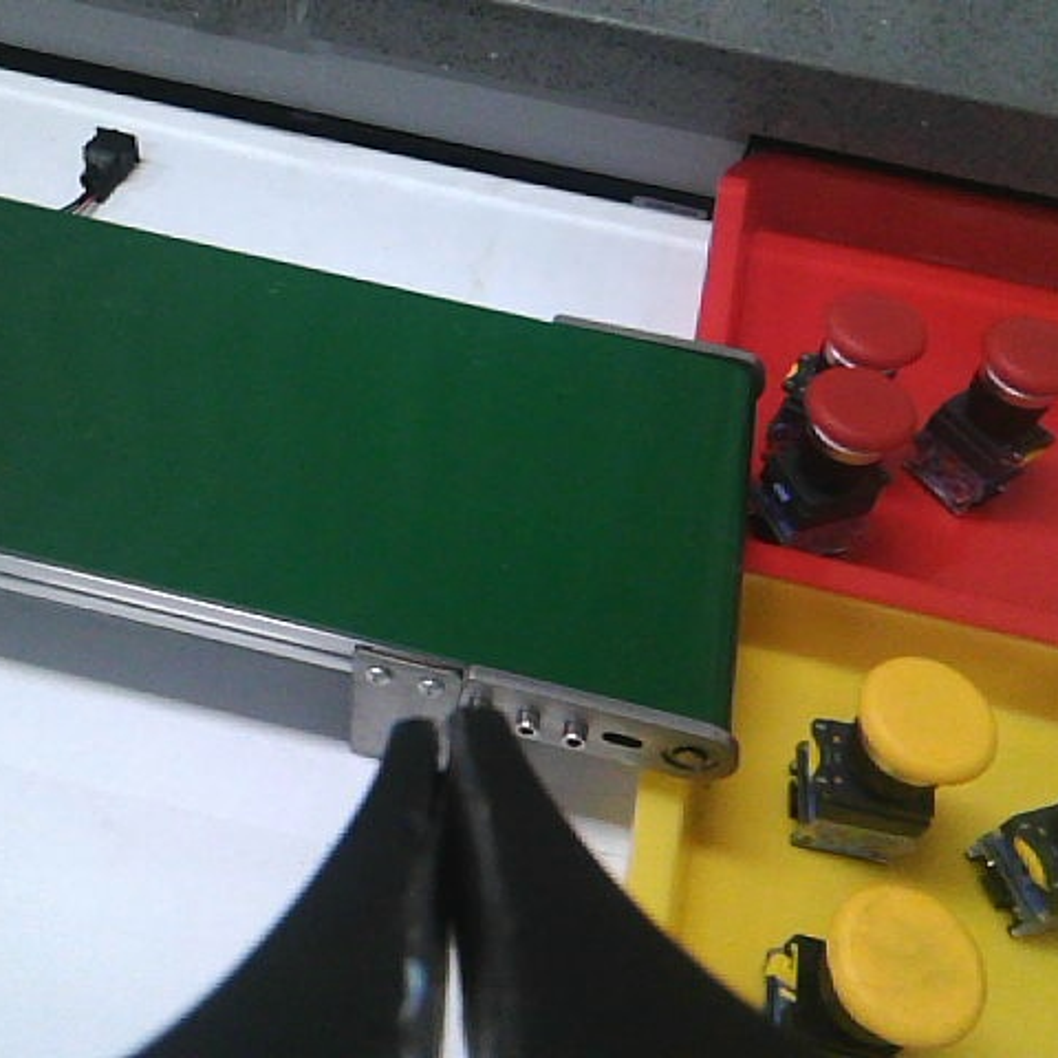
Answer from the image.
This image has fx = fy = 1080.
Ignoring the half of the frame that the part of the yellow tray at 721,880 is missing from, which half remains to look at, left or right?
Right.

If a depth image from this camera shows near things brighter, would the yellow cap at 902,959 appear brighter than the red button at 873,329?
Yes.

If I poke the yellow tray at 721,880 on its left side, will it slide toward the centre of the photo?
No.

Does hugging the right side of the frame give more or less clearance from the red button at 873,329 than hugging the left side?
Less.

